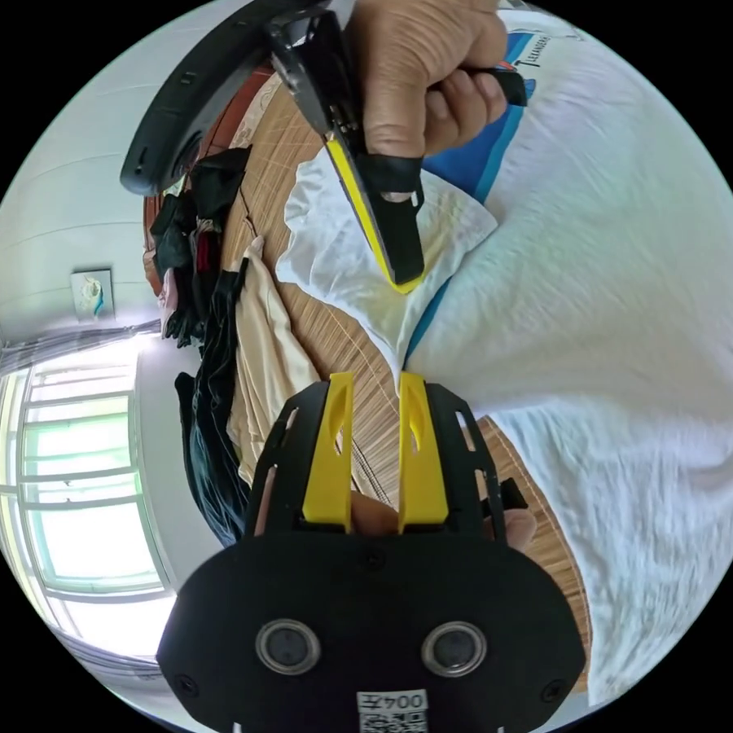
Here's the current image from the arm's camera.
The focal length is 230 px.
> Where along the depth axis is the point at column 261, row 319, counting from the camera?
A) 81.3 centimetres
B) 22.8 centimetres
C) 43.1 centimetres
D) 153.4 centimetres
C
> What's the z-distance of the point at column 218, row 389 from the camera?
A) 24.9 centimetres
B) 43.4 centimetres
B
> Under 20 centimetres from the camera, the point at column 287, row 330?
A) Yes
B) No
B
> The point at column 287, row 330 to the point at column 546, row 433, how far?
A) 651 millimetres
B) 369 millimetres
B
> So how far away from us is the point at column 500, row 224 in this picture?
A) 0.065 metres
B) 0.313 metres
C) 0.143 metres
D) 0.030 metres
C
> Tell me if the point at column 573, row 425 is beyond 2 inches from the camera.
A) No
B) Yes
B
